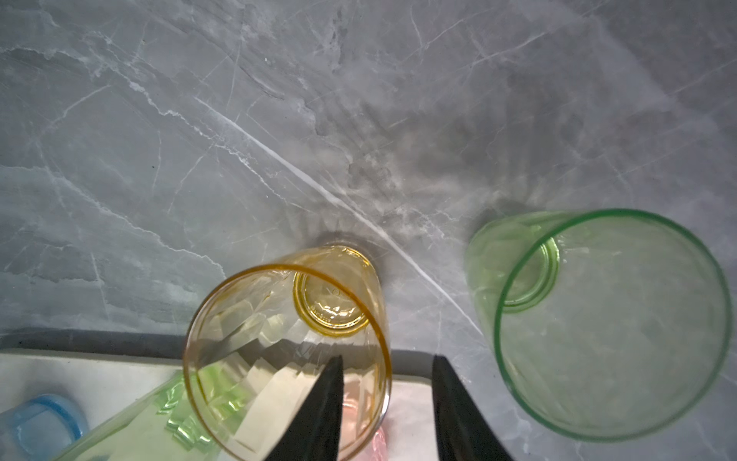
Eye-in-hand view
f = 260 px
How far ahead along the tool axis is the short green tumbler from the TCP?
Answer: 1.5 cm
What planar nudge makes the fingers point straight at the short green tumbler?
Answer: right 10.1 cm, then down 2.6 cm
